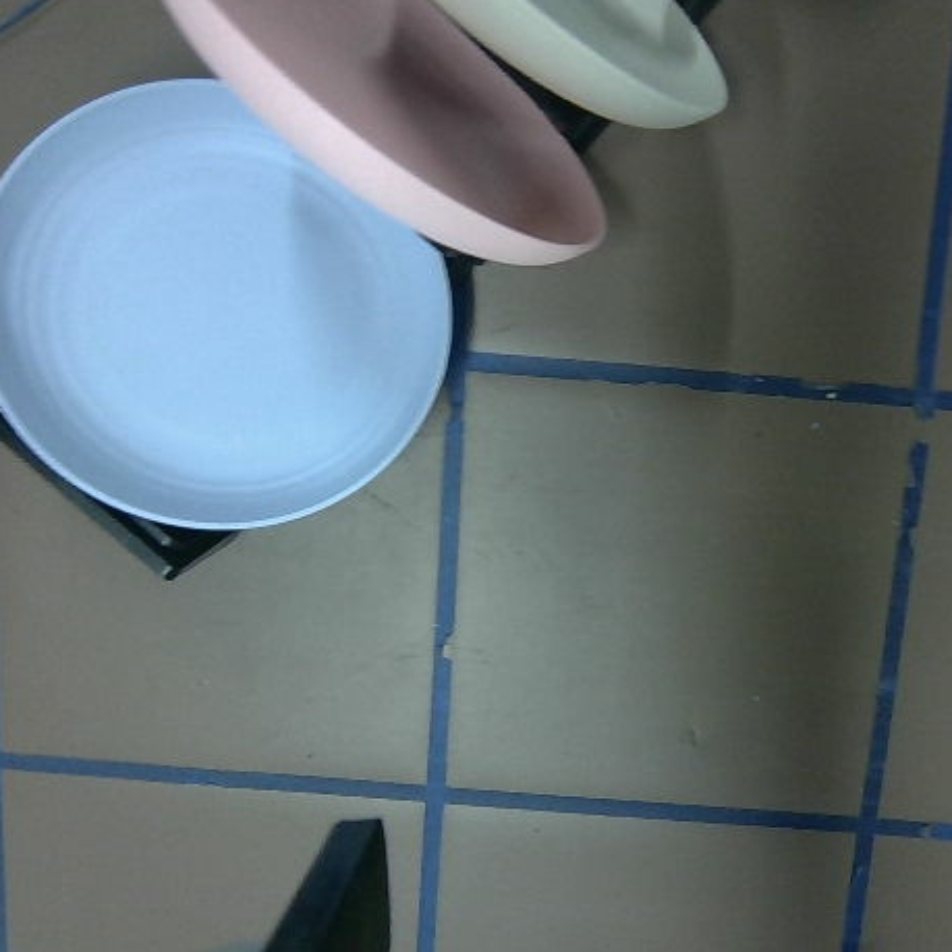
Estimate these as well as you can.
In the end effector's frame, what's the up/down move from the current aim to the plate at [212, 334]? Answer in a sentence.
Nudge it 3.9 in up.

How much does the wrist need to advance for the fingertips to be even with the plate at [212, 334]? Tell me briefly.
Around 12.4 in to go.

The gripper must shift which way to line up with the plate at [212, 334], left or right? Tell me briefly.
From what I can see, left.

